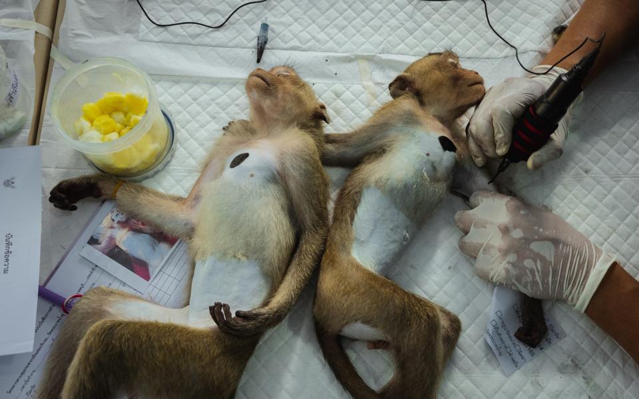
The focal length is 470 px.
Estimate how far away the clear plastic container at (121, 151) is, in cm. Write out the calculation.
Opposite edges: (50, 116), (168, 116)
True size across the view ≈ 12.5 cm
Size in pixels = 168 − 50 = 118 px
Distance from the camera = focal length × true size / size in pixels = 470 × 12.5 / 118 = 49.8 cm
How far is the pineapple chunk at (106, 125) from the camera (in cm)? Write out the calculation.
Opposite edges: (92, 126), (120, 126)
True size across the view ≈ 2.9 cm
Size in pixels = 120 − 92 = 28 px
Distance from the camera = focal length × true size / size in pixels = 470 × 2.9 / 28 = 48.7 cm
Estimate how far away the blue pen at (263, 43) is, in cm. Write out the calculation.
Opposite edges: (263, 22), (259, 63)
True size across the view ≈ 5.2 cm
Size in pixels = √((263 − 259)² + (63 − 22)²) = 41 px
Distance from the camera = focal length × true size / size in pixels = 470 × 5.2 / 41 = 59.6 cm
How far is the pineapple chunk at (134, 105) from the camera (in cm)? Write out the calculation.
Opposite edges: (123, 104), (148, 104)
True size across the view ≈ 2.6 cm
Size in pixels = 148 − 123 = 25 px
Distance from the camera = focal length × true size / size in pixels = 470 × 2.6 / 25 = 48.9 cm
